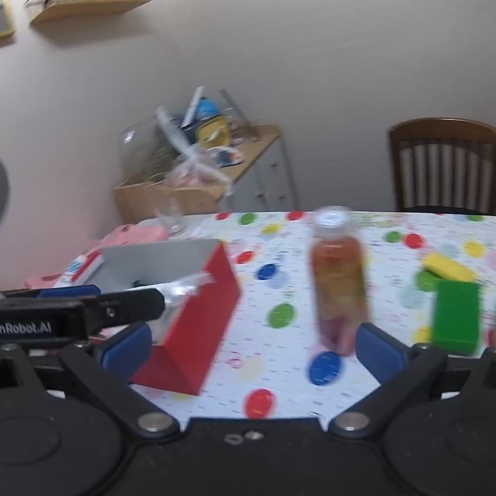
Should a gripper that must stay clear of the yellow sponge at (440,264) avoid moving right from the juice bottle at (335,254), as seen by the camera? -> Yes.
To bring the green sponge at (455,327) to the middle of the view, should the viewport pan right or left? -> Right.
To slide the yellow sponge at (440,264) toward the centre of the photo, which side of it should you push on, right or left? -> Right.
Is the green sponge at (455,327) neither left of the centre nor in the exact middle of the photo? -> Yes.
